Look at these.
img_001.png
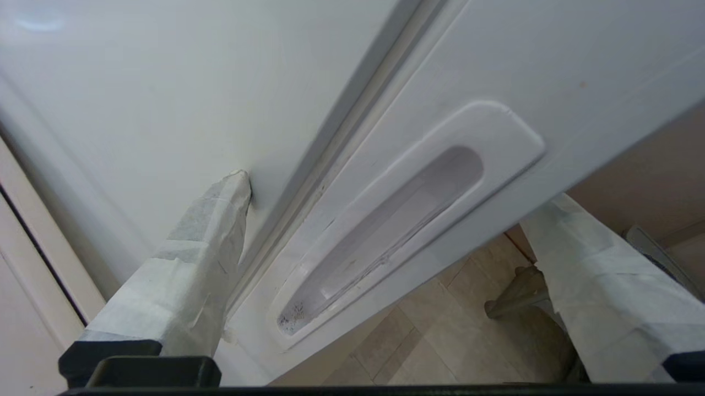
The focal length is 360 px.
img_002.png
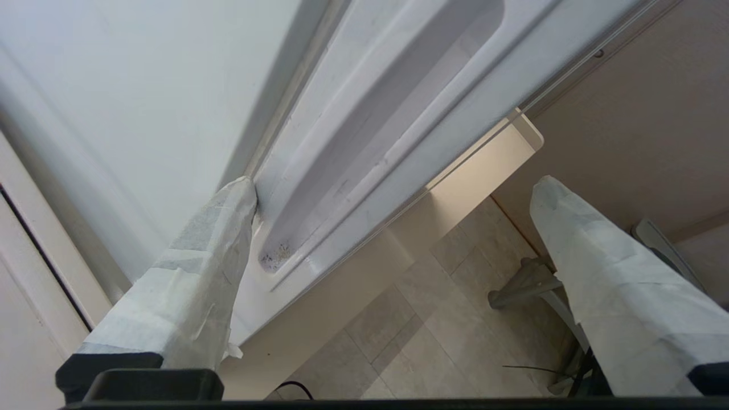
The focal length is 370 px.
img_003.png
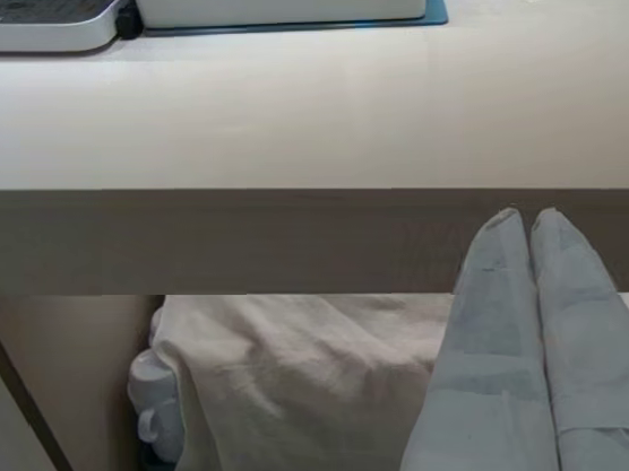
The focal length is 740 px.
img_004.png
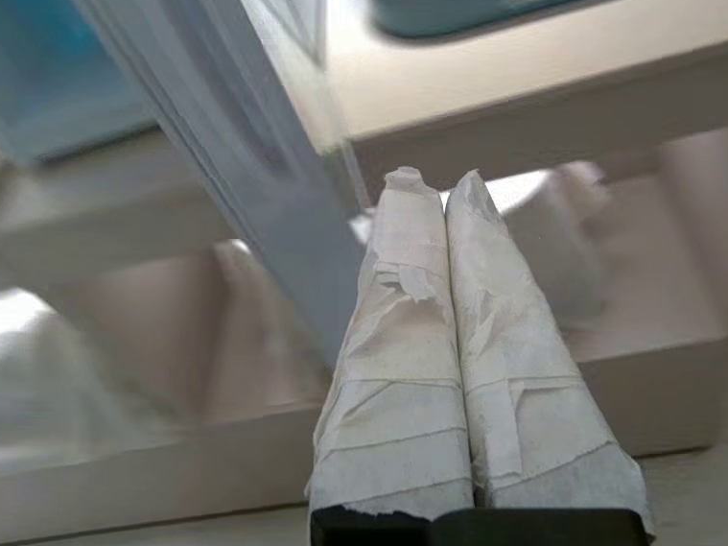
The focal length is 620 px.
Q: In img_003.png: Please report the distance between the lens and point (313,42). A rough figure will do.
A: Its depth is about 0.7 meters.
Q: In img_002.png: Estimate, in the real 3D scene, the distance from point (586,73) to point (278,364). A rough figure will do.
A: It comes to 1.6 meters.
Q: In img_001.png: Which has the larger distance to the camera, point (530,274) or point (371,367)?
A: The more distant is point (530,274).
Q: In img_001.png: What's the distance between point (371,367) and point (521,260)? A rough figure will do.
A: About 1.1 meters apart.
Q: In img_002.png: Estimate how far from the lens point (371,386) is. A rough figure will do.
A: About 1.2 meters from the camera.
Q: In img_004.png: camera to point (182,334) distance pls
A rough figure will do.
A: 1.0 meters, roughly.
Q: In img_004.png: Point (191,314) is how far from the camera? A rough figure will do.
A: It's roughly 1.1 meters from the lens.
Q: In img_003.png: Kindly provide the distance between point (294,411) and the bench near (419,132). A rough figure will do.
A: I get 0.4 meters.
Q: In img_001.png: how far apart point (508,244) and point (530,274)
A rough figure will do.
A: Around 0.3 meters, point to point.
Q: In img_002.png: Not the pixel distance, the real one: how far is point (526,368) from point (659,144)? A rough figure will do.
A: It comes to 1.1 meters.
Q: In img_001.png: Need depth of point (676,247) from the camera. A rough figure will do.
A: I'd say 1.4 meters.
